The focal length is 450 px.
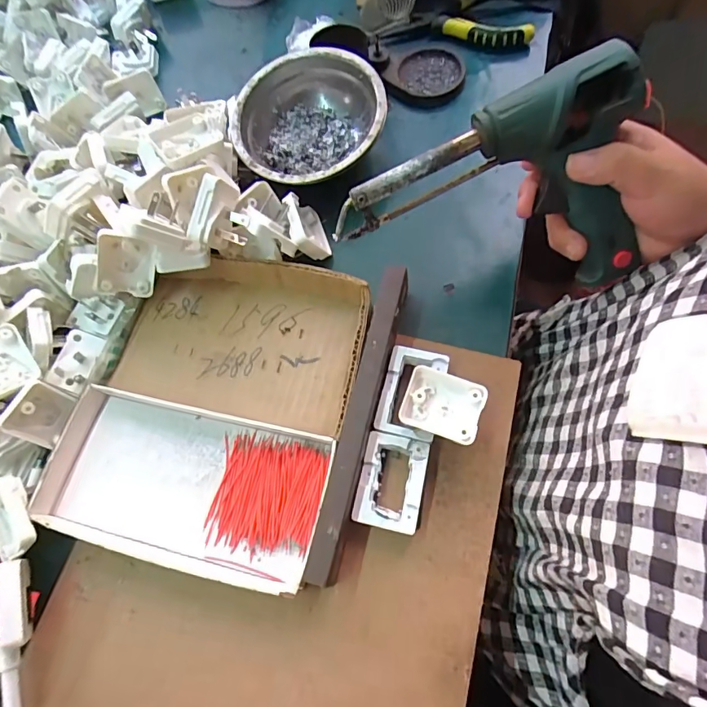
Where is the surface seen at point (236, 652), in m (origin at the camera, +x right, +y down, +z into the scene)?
(-0.070, 0.177, 0.272)

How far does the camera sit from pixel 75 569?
299 millimetres

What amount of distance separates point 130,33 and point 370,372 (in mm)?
440

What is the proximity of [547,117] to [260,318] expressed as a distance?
0.754 feet

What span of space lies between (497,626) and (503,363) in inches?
7.52

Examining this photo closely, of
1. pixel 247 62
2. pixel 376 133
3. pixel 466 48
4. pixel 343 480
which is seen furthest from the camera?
pixel 247 62

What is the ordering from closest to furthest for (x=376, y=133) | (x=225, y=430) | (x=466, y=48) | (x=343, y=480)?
(x=343, y=480) → (x=225, y=430) → (x=376, y=133) → (x=466, y=48)

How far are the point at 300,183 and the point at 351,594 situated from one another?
295mm

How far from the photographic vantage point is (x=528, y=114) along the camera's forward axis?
251 millimetres

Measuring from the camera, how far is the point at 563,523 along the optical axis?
239 millimetres

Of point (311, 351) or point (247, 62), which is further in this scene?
point (247, 62)

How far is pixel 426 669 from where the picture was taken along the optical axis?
25.7 cm

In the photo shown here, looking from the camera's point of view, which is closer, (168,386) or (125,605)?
(125,605)

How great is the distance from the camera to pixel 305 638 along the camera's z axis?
10.63 inches

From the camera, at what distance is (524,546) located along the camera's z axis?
0.984ft

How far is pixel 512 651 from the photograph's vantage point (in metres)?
0.319

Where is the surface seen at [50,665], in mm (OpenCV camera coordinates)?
(-181, 186, 276)

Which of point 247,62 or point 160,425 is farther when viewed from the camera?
point 247,62

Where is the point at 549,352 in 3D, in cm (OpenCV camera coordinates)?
(16.0, -0.1, 37.1)

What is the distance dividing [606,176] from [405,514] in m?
0.231

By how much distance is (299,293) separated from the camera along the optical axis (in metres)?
0.354

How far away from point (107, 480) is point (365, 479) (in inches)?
7.14

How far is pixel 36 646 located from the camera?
0.281 meters
